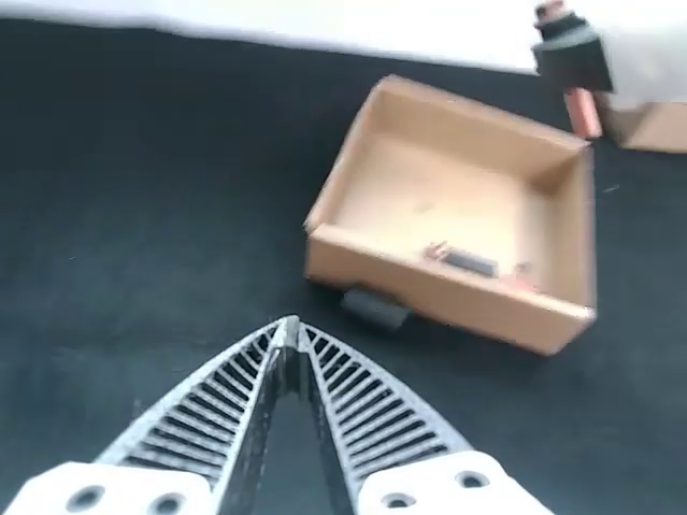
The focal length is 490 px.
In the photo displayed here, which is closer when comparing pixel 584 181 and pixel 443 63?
pixel 584 181

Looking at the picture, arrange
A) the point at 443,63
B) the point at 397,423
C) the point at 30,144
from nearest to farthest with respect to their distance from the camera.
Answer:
the point at 397,423 < the point at 30,144 < the point at 443,63

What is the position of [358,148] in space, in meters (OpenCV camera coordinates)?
(0.010, -0.075, 0.338)

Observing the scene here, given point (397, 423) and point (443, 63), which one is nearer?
point (397, 423)

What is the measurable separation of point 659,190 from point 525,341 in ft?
0.74

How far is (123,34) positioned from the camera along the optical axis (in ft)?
1.27

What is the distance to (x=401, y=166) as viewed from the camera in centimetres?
35.1

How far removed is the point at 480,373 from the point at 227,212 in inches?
6.77

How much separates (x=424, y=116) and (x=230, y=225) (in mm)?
159

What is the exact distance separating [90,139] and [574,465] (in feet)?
1.09

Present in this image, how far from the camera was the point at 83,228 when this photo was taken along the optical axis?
26.9cm

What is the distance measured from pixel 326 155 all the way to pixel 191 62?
13.9 centimetres

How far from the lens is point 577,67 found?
22.2 centimetres

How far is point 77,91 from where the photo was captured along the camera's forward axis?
0.34 metres

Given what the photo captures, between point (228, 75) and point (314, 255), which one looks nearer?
point (314, 255)

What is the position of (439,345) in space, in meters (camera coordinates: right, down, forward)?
(0.052, 0.048, 0.268)

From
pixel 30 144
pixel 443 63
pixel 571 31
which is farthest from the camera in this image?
pixel 443 63

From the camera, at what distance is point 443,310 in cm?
26.5

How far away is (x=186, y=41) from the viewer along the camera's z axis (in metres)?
0.40

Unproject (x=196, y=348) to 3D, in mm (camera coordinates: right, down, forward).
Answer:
(-72, 45, 239)

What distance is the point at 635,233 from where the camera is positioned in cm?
36.0

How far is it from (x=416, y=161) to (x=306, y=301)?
0.487ft

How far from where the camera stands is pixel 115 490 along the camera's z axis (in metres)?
0.07
